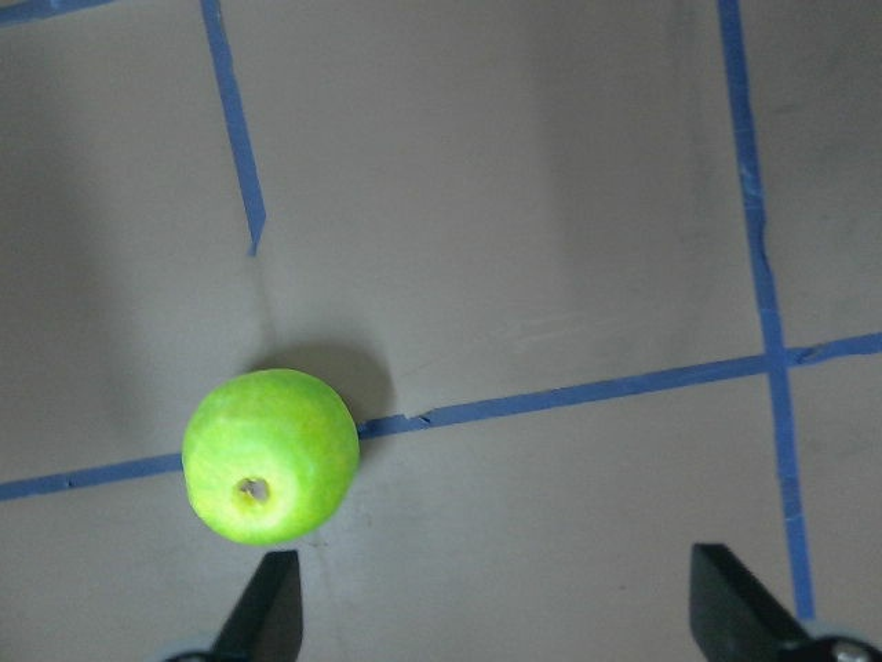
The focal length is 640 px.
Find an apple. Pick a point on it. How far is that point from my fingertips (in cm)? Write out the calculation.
Where the fingertips would meet: pixel (490, 561), depth ~ 16.0 cm
Apple: pixel (270, 440), depth ~ 27.6 cm
Ahead = object depth - fingertip depth = 27.6 - 16.0 = 11.6 cm
Right of the fingertips ~ -8.6 cm
Down from the fingertips ~ -1.0 cm
Distance = sqrt(ahead**2 + right**2 + down**2) = sqrt(11.6**2 + (-8.6)**2 + (-1.0)**2) = 14.5 cm
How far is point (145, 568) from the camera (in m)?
0.358
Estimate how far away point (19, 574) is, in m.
0.363
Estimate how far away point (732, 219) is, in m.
0.311
